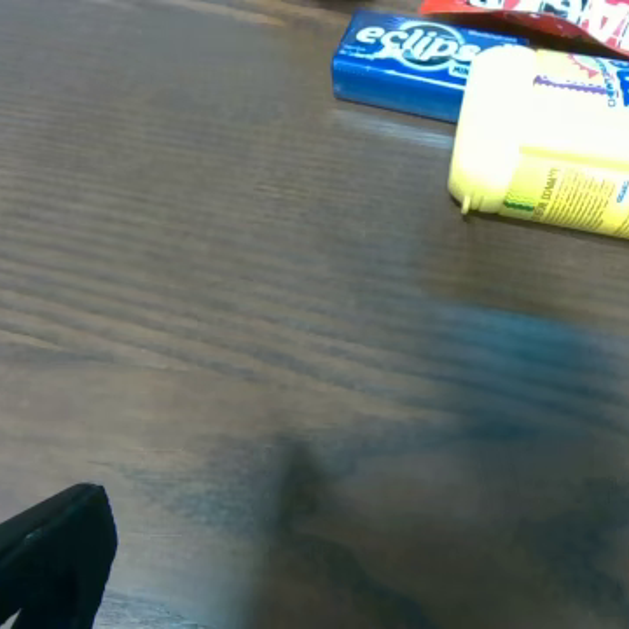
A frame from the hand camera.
Operator: Measured against the blue Oreo pack, does the yellow bottle sit left or right in the frame?
Robot: right
Operator: Is the red packet farther than 41 cm from the gripper's fingertips by straight-line distance?
Robot: nope
Operator: With a forward move of 40 cm, do the fingertips end up short of where they'd be level with the blue Oreo pack?
Robot: nope
Operator: do the fingertips undershoot the yellow bottle when the gripper goes 7 cm forward?
Robot: yep
Operator: In this photo, would you say the yellow bottle is down or up from the red packet?
Robot: down
